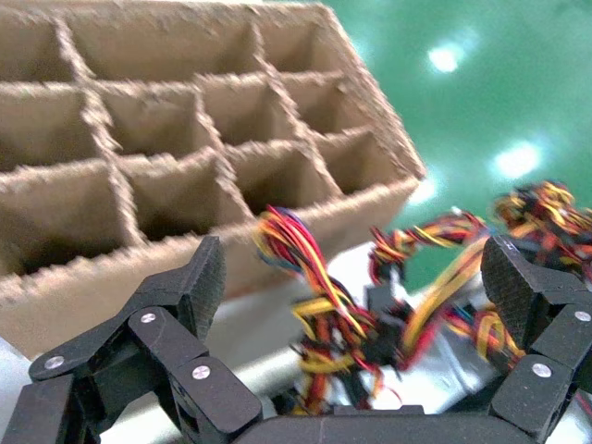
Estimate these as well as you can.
1. How far from the camera would you say the surface at 33,225 is (mm)? Answer in JSON.
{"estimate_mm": 367}
2. What's the distance from my viewpoint to the surface at 9,47 (mm)? Answer in JSON.
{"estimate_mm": 389}
3. how far away is the surface at 38,126 from the camera in this shot
(Unit: mm) Answer in JSON.
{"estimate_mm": 377}
4. Estimate the true distance between the surface at 33,225 and the surface at 377,178. (Unit: mm) Answer in JSON.
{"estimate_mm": 347}
5. which of the surface at 34,80 and the surface at 75,102 does the camera see from farther away
Answer in JSON.
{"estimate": "surface at 34,80"}
6. What's the range from the camera to the surface at 242,344 (mm)? Answer in JSON.
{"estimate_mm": 525}
7. I want to know how far the surface at 377,178 is from the camera. (Unit: mm) Answer in JSON.
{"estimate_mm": 474}
